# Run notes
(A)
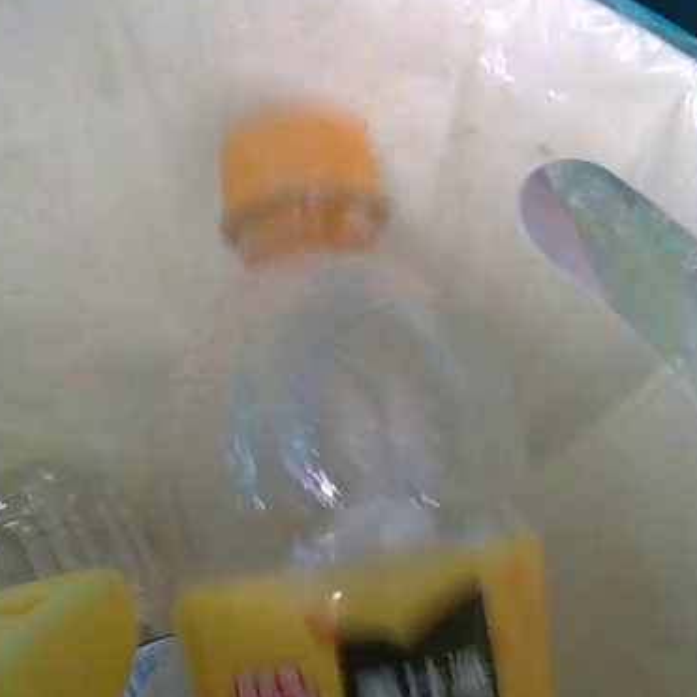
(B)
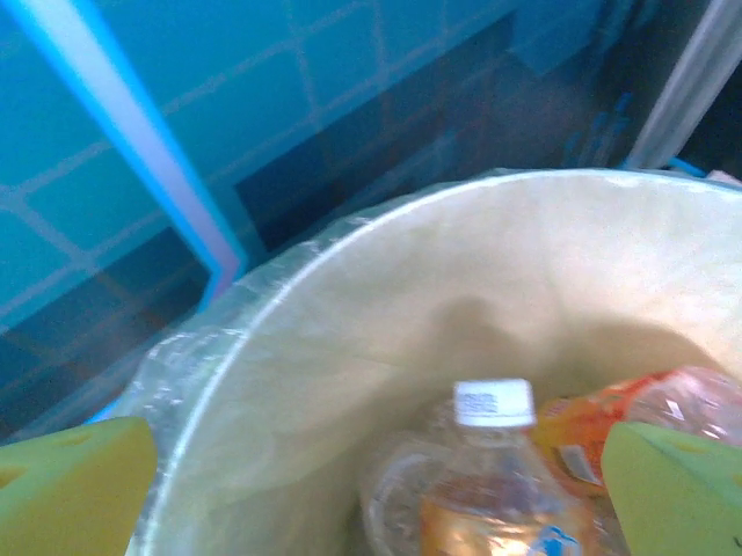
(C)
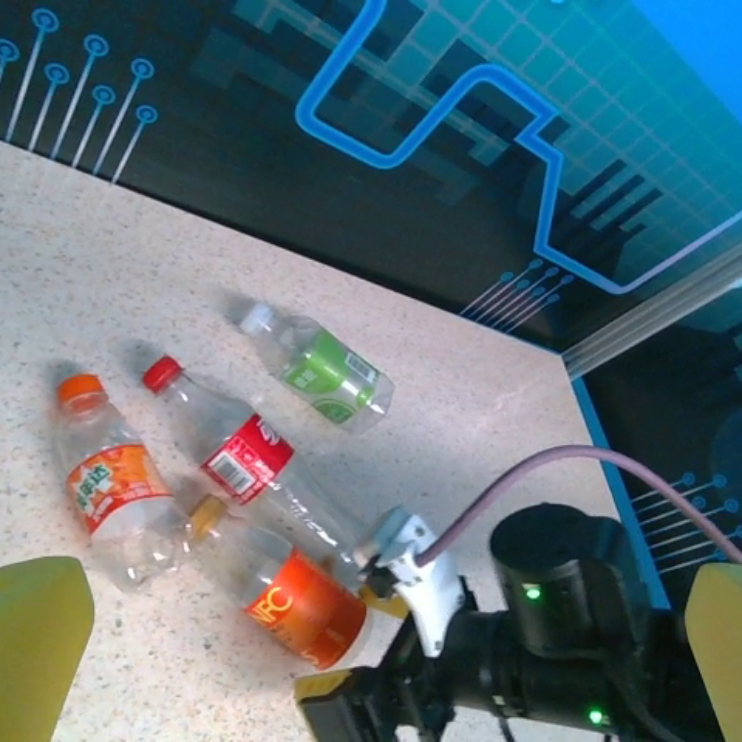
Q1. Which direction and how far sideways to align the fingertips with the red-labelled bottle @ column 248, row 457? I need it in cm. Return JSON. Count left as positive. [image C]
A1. {"left_cm": 10.5}

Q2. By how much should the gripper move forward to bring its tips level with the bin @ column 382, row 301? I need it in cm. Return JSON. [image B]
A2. {"value_cm": 10.5}

